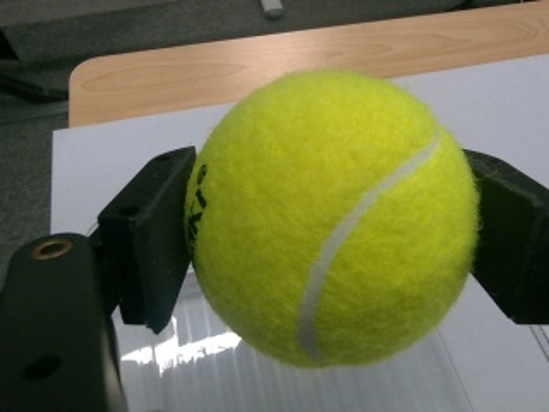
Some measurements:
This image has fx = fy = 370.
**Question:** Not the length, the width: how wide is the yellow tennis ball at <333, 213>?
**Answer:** 2.0 in

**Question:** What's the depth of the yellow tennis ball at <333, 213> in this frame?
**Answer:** 2.1 in

